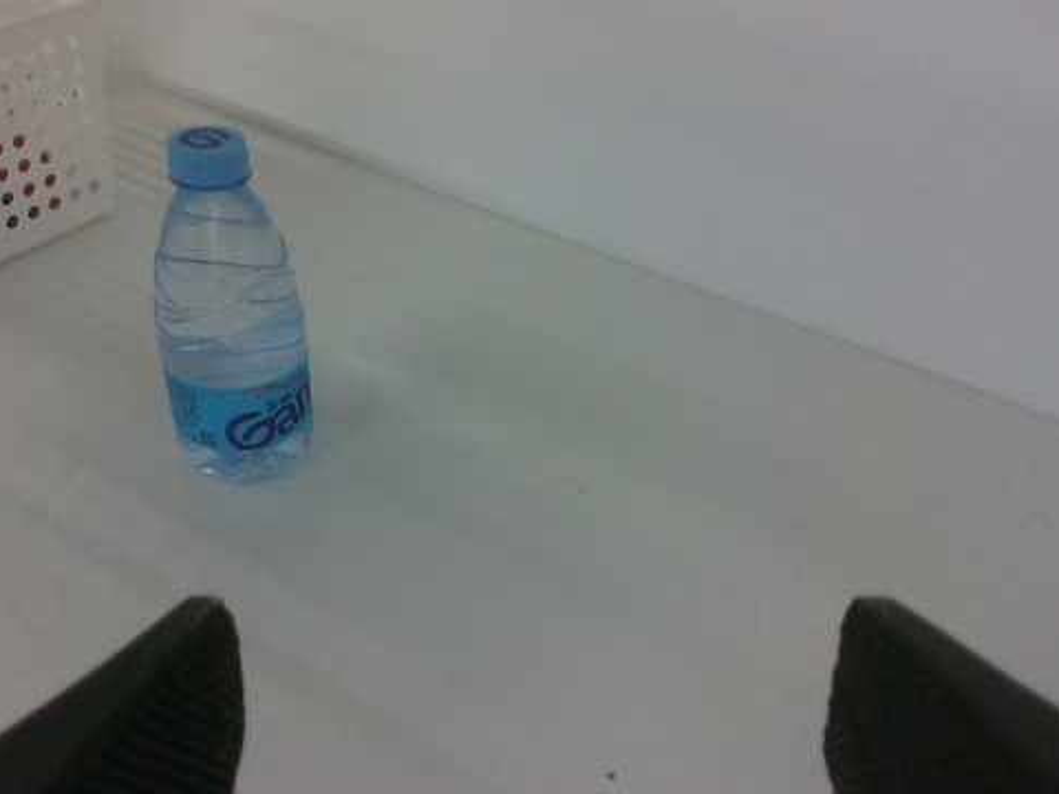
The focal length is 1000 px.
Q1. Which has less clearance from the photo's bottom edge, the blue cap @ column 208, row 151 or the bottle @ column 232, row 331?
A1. the bottle

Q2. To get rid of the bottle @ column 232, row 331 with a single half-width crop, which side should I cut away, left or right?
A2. left

